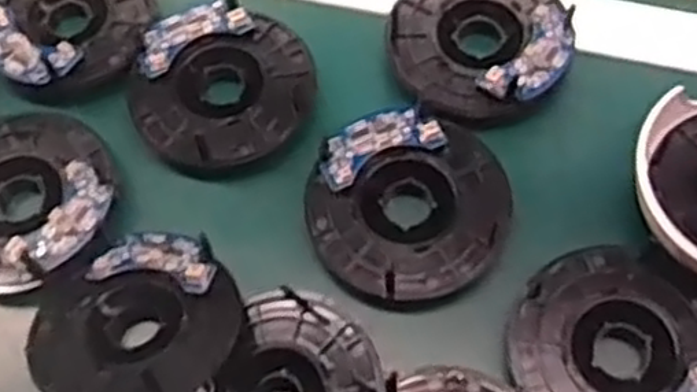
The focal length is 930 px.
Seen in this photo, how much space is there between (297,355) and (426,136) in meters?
0.134

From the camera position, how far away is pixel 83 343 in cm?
44.9

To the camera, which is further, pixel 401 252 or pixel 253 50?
pixel 253 50

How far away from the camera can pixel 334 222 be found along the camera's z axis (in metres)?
0.472

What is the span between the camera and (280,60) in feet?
1.719

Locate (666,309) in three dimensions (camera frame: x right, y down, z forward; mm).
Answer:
(152, 54, 449)

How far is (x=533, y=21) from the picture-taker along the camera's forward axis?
1.701 ft

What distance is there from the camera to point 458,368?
1.448 ft

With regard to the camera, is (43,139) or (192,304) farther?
(43,139)

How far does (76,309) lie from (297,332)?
112mm

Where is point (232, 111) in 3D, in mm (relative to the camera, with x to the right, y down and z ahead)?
(-64, -46, 511)

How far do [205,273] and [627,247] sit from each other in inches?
8.19

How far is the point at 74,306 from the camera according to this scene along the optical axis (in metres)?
0.459

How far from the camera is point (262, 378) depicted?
0.448 m

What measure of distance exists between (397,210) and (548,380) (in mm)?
113

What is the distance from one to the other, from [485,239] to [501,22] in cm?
13.4

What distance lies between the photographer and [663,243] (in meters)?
0.451

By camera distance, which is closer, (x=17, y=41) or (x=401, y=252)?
(x=401, y=252)

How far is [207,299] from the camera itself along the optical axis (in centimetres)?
46.1

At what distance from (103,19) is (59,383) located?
22.1cm

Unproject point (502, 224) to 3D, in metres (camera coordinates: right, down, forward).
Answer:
(0.078, 0.014, 0.471)
